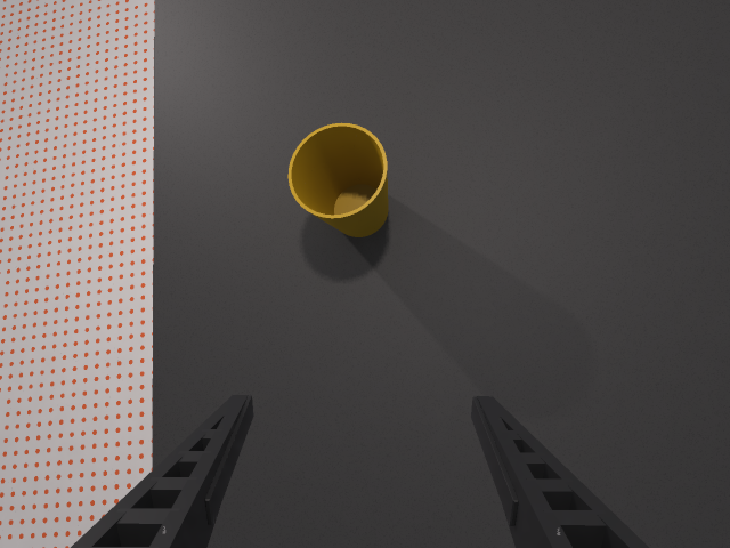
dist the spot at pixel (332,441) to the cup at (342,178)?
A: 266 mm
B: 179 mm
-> A
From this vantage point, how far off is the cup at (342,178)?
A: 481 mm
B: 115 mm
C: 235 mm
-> A
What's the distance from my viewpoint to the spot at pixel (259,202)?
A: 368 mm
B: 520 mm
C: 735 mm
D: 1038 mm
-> B
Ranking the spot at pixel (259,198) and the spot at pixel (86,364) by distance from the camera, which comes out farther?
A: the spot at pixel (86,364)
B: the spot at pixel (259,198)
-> A
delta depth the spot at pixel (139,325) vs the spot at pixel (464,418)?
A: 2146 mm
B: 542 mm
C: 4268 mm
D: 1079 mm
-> D
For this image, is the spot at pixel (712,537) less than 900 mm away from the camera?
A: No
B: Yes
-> B
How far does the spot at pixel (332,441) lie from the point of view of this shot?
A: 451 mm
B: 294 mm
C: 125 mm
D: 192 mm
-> A
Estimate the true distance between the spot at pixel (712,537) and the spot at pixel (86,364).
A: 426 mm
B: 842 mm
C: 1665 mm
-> C
